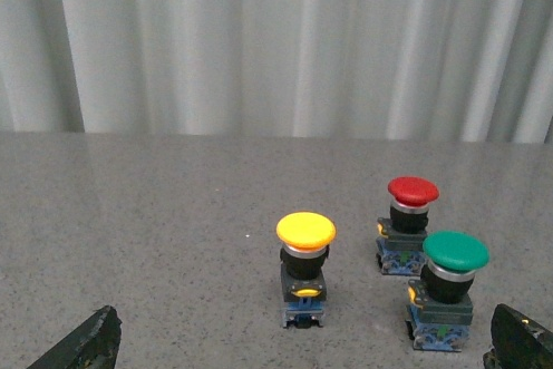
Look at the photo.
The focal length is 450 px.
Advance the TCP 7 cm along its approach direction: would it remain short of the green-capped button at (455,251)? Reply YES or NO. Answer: YES
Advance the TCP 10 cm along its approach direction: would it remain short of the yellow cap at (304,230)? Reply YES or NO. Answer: YES
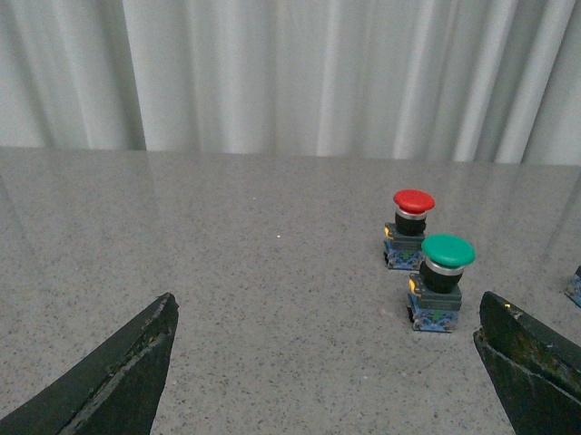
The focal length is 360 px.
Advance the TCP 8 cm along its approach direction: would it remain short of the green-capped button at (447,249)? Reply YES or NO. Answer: YES
